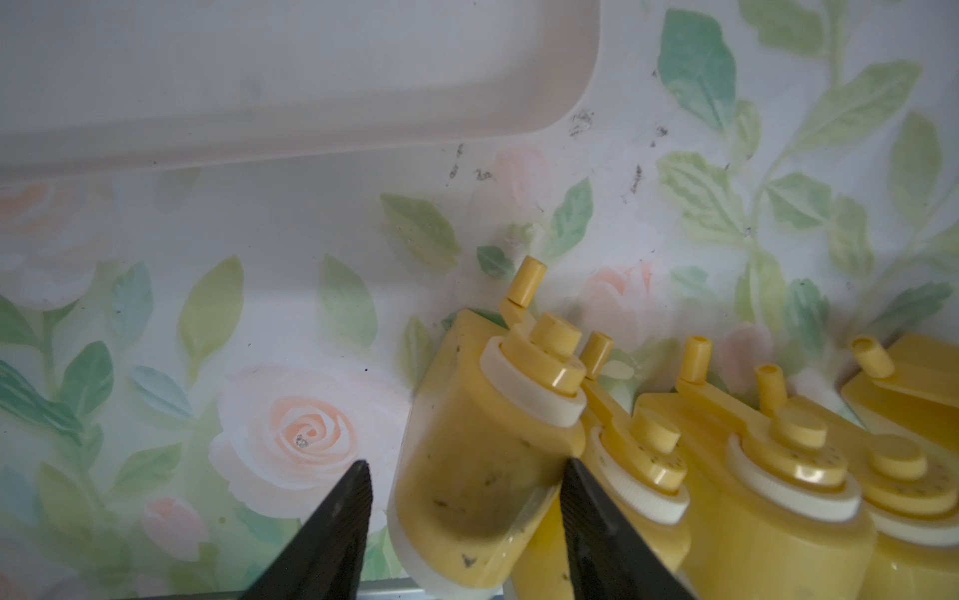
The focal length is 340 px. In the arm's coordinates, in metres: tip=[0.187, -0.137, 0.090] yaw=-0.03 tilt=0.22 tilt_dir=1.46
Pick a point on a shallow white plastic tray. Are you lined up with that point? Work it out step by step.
Shallow white plastic tray: at (135, 82)
Going straight down, the gripper lands at: (469, 481)
Offset right in the picture ≈ -0.140 m
Offset up in the picture ≈ 0.118 m
Picture right, in the arm's axes = (cos(yaw), sin(yaw)) = (cos(-0.03), sin(-0.03)) = (1.000, -0.030)
Picture up, in the arm's axes = (-sin(yaw), cos(yaw)) = (0.030, 1.000)
Move = offset right × picture right + offset up × picture up = -0.140 × (1.000, -0.030) + 0.118 × (0.030, 1.000) = (-0.136, 0.122) m
New position = tip + move = (0.187, -0.137) + (-0.136, 0.122) = (0.051, -0.015) m
Distance to move = √((-0.136)² + 0.122²) = 0.183 m
Lined up (within 0.02 m)? 0.183 ≥ 0.02, so no
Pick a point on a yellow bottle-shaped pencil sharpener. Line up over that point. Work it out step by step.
Yellow bottle-shaped pencil sharpener: at (784, 532)
Going straight down, the gripper lands at: (469, 481)
Offset right in the picture ≈ 0.102 m
Offset up in the picture ≈ -0.025 m
Picture right, in the arm's axes = (cos(yaw), sin(yaw)) = (cos(-0.03), sin(-0.03)) = (1.000, -0.030)
Picture up, in the arm's axes = (-sin(yaw), cos(yaw)) = (0.030, 1.000)
Move = offset right × picture right + offset up × picture up = 0.102 × (1.000, -0.030) + (-0.025) × (0.030, 1.000) = (0.101, -0.028) m
New position = tip + move = (0.187, -0.137) + (0.101, -0.028) = (0.288, -0.165) m
Distance to move = √(0.101² + (-0.028)²) = 0.105 m
Lined up to begin with (within 0.02 m)? 0.105 ≥ 0.02, so no
